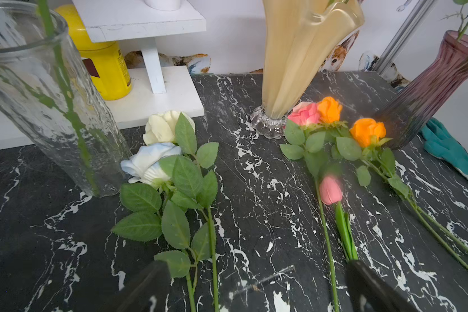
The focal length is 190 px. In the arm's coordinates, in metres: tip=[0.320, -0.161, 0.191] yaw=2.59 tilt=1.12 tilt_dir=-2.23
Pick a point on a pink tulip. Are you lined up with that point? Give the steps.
Pink tulip: at (330, 190)
Spot straight below the gripper: (227, 296)
Error right in the picture ≈ 0.157 m
Error up in the picture ≈ 0.139 m
Picture right, in the arm's axes = (cos(yaw), sin(yaw)) = (cos(2.59), sin(2.59)) = (-0.852, 0.524)
Picture up, in the arm's axes = (-sin(yaw), cos(yaw)) = (-0.524, -0.852)
Move = error right * picture right + error up * picture up = 0.157 * (-0.852, 0.524) + 0.139 * (-0.524, -0.852) = (-0.207, -0.036) m
Goal = tip + move = (0.320, -0.161) + (-0.207, -0.036) = (0.113, -0.197) m
Length of the move = sqrt((-0.207)^2 + (-0.036)^2) = 0.210 m
Lined up (within 0.02 m)? 0.210 >= 0.02, so no
